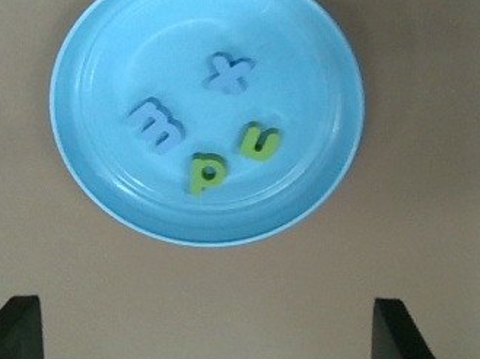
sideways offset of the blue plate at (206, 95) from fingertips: 0.6 inches left
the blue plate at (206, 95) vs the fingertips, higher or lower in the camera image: higher
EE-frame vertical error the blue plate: 2.3 inches up
